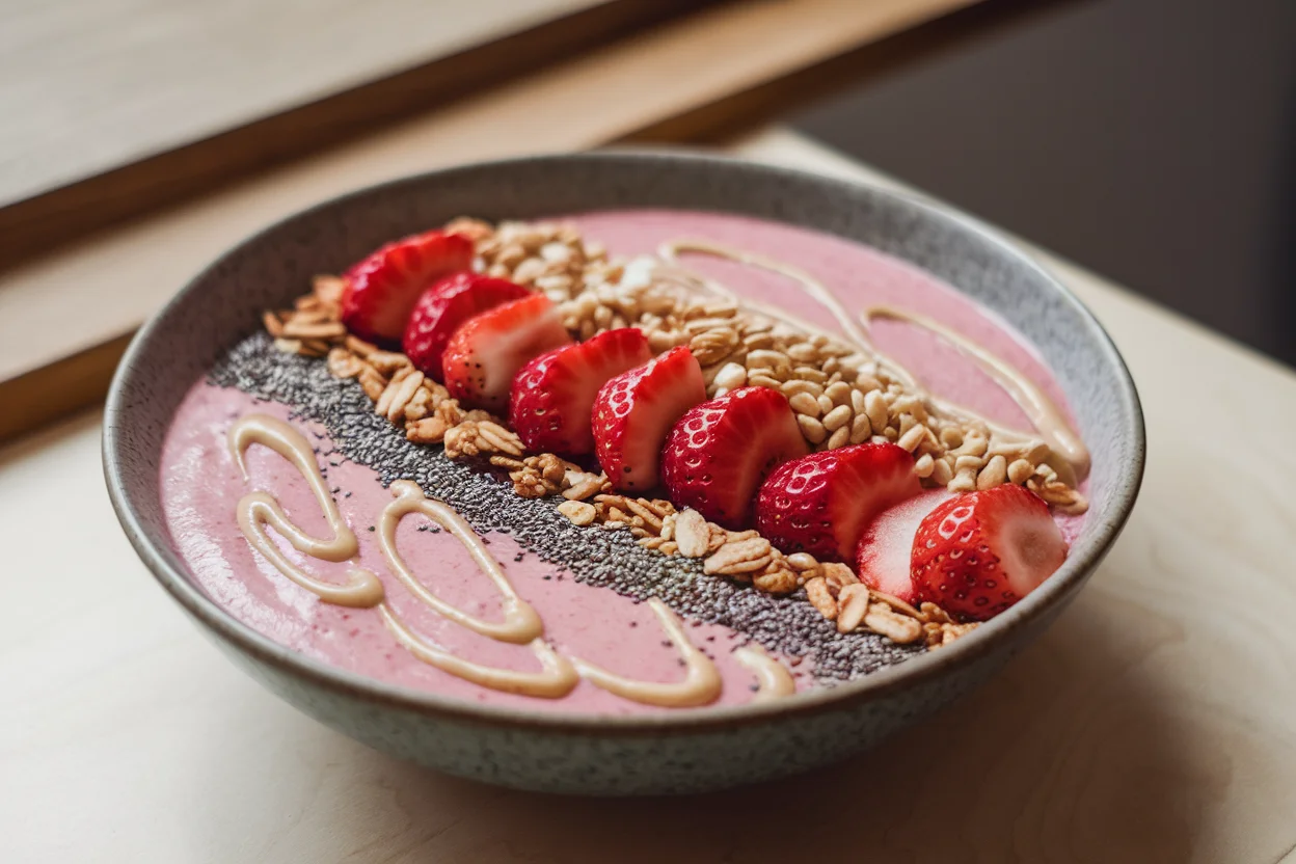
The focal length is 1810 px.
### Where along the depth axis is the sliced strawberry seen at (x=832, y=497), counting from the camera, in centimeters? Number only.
31.2

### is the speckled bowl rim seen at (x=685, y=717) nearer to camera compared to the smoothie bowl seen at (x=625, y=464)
yes

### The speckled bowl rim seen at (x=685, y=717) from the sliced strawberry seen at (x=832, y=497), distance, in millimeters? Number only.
58

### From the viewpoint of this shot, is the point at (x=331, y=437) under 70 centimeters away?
yes

